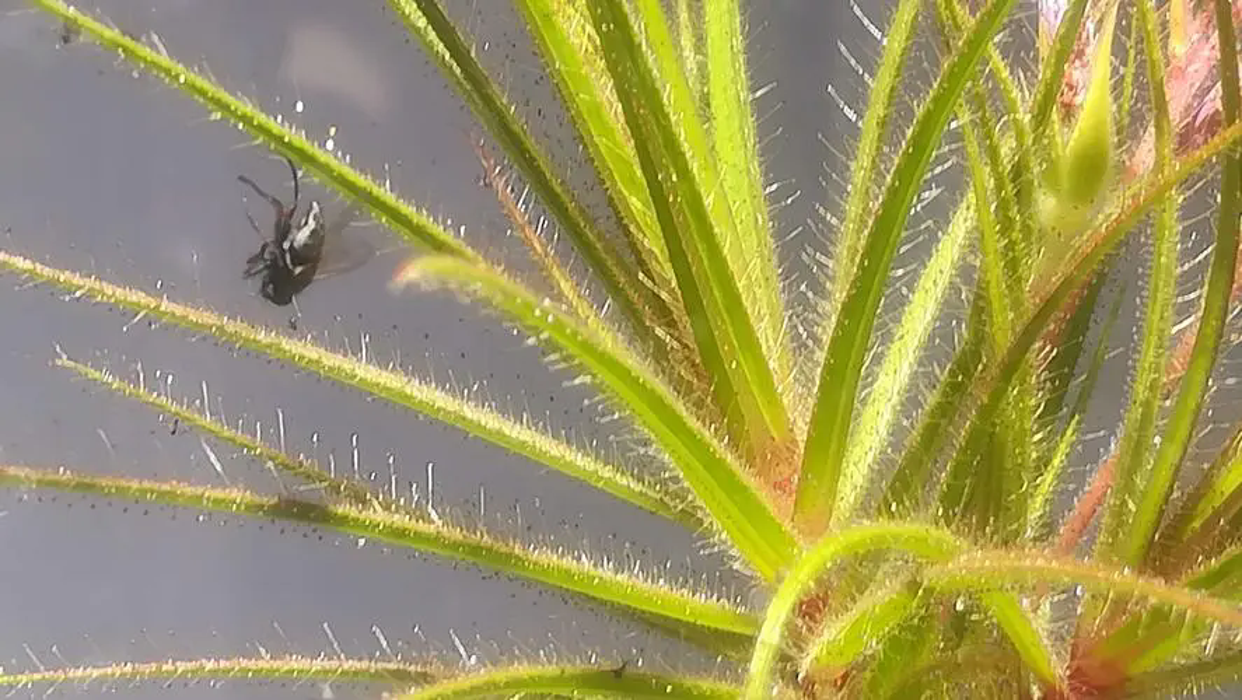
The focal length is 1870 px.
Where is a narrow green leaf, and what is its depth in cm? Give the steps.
Position in the image: (642, 405)
Endpoints: (426, 256), (796, 548)
Size in pixels = √((796 - 426)² + (548 - 256)²) = 471 px
Real size ≈ 2.3 cm
Distance = focal length × real size / size in pixels = 1870 × 2.3 / 471 = 9.1 cm
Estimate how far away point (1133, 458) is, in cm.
9.6
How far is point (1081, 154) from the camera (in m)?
0.10
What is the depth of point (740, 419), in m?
0.10
